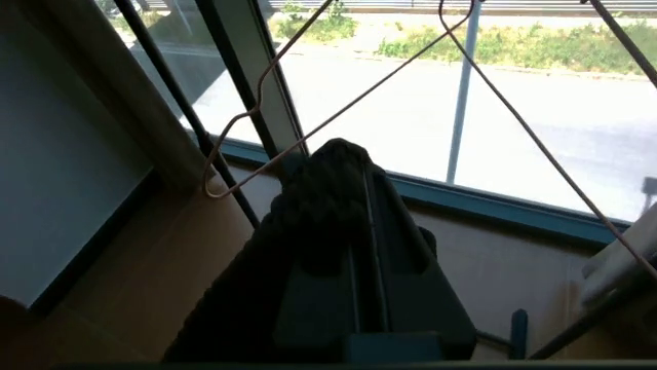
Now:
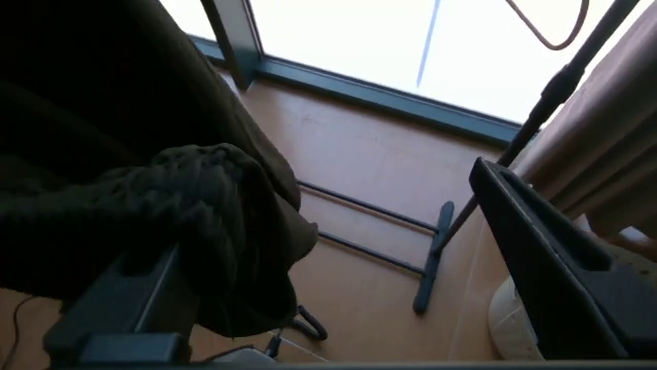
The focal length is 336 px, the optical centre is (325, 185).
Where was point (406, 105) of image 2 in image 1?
[457, 201]
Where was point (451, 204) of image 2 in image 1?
[523, 312]
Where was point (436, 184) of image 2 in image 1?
[502, 288]
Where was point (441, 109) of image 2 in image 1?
[496, 204]
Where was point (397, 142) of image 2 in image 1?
[452, 241]
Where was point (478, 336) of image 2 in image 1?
out of view
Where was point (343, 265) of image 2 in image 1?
out of view
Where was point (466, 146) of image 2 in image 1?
[529, 242]
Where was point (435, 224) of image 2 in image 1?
[509, 338]
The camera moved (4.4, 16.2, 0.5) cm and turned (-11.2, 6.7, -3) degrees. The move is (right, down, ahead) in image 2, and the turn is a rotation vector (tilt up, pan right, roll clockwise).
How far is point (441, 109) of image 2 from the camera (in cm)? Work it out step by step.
Same point in image 1: (496, 204)
Lens distortion: small
Without the rotation = (496, 204) rotated by (11.2, -6.7, 3) degrees = (450, 146)
Shift in y = 146 - 109 = 37 px
Pixels from centre = 146 - 185 = -39 px
Depth = (focal length * move down - pixels from centre * move ahead) / shift = (336 * 16.2 - (-39) * 0.5) / 37 = (5443.2 - (-19.5)) / 37 = 5462.7 / 37 = 147.6 cm
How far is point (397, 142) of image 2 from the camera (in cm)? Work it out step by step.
Same point in image 1: (452, 241)
Lens distortion: small
Without the rotation = (452, 241) rotated by (11.2, -6.7, 3) degrees = (406, 179)
Shift in y = 179 - 142 = 37 px
Pixels from centre = 179 - 185 = -6 px
Depth = (focal length * move down - pixels from centre * move ahead) / shift = (336 * 16.2 - (-6) * 0.5) / 37 = (5443.2 - (-3)) / 37 = 5446.2 / 37 = 147.2 cm
